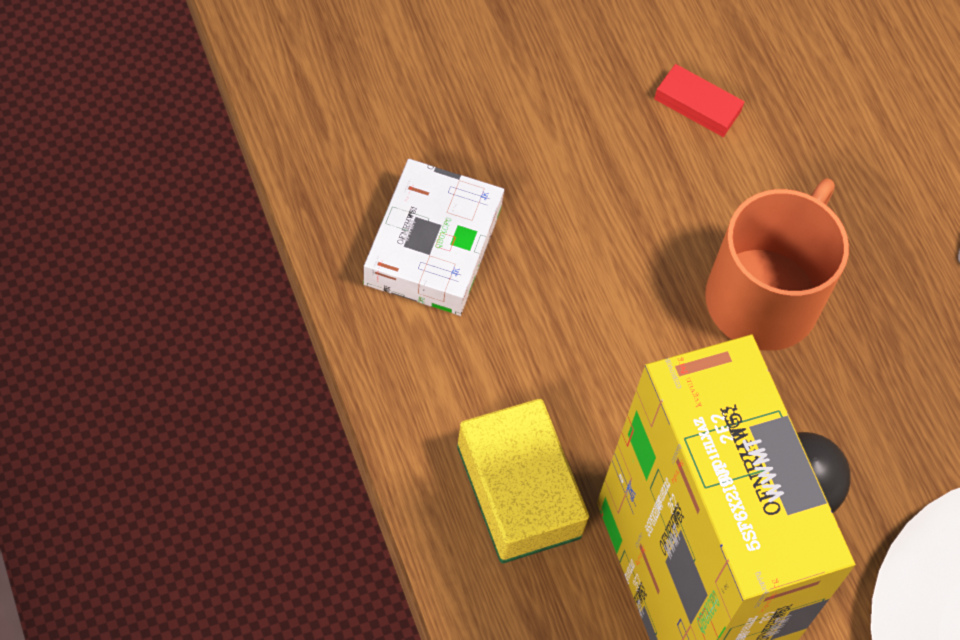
Prompt: For my lab report, what is the width of the block at (699,100)?
Response: 3.0cm

Prompt: For my lab report, what is the width of the sponge at (521,480)?
Response: 6.0cm

Prompt: Is the block at (699,100) farther from the camera than the box at (719,504), or is it the other way around?
Response: The block

Prompt: Is the block at (699,100) or the sponge at (521,480) the larger object?
Response: The sponge

Prompt: Where along the depth axis is the sponge at (521,480), counting from the camera?
Response: 110.6cm

Prompt: What's the z-distance of the mug from the camera?
Response: 123.3cm

Prompt: How far from the box at (719,504) is the sponge at (521,480)?
Response: 20.3cm

